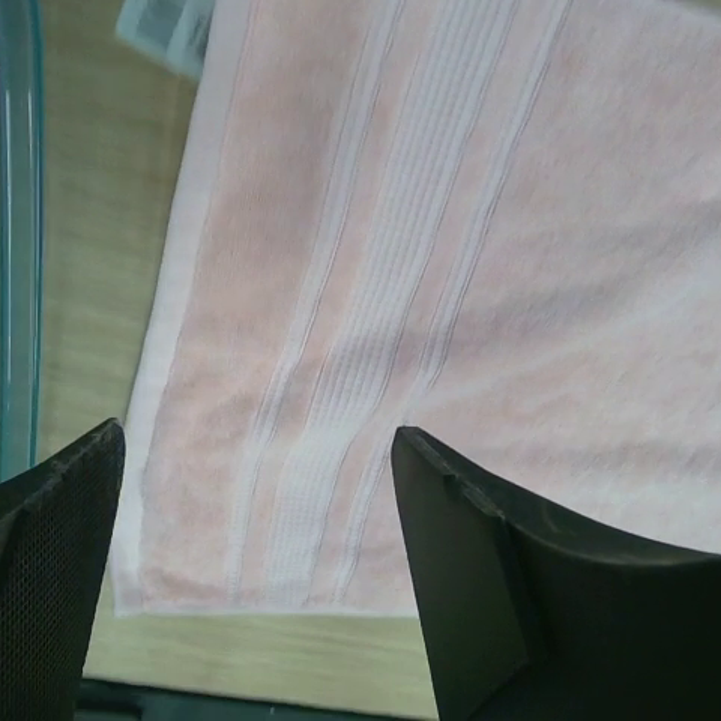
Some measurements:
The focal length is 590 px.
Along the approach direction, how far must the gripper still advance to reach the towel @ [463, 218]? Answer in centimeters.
13.2 centimeters

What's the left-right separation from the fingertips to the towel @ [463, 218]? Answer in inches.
Right: 3.4 inches

